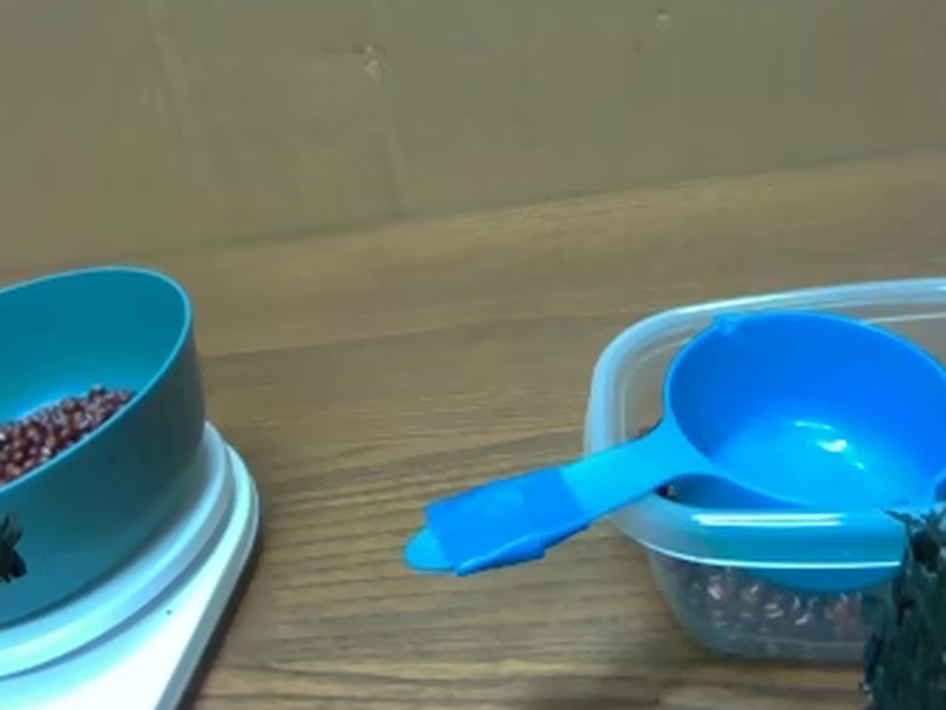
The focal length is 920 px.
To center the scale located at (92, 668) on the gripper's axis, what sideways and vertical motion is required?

4.8 inches left / 7.5 inches down

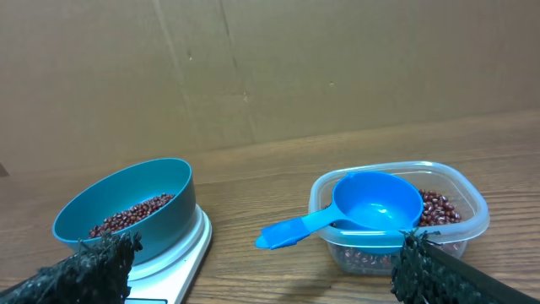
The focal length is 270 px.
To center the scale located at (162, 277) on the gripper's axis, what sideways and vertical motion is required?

4.8 inches left / 7.5 inches down

